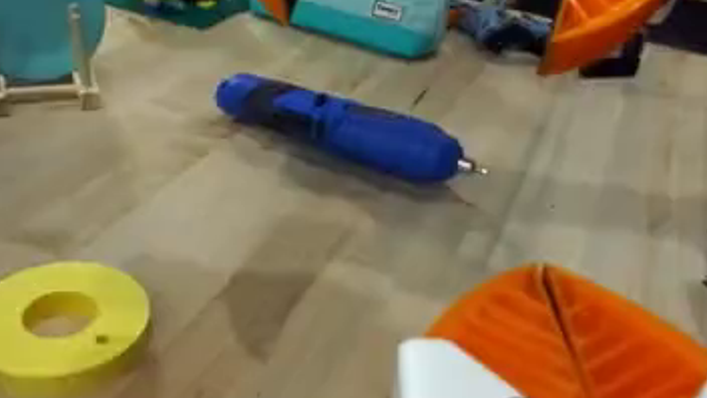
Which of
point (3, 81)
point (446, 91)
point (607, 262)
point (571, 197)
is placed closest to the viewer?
point (607, 262)

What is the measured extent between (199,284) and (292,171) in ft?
0.495

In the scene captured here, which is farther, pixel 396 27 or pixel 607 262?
pixel 396 27

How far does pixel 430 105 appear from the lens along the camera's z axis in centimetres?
68.8

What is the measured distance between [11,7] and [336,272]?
0.355m

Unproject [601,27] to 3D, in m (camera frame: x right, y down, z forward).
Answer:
(0.085, -0.058, 0.253)

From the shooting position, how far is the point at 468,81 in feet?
2.467

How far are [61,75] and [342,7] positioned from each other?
0.298 m

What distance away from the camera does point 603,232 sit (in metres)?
0.534

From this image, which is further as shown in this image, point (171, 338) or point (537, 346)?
point (171, 338)

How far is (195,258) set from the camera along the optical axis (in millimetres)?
454

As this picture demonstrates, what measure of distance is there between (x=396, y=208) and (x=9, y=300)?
0.861 feet

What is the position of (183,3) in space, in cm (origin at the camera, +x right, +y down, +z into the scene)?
(-18.3, -21.1, 81.2)

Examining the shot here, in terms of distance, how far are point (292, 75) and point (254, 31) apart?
0.118 meters

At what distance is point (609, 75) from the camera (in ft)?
2.634

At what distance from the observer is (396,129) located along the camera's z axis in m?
0.546

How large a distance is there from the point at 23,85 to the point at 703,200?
0.567m

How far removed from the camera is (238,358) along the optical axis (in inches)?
15.15

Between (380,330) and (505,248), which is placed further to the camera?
(505,248)

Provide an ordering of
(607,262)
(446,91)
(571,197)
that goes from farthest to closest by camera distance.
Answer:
(446,91), (571,197), (607,262)

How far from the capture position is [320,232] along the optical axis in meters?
0.494

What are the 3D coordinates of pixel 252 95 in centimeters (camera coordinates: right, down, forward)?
(-8.1, -8.2, 59.3)

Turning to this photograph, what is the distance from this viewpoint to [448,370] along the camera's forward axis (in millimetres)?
120
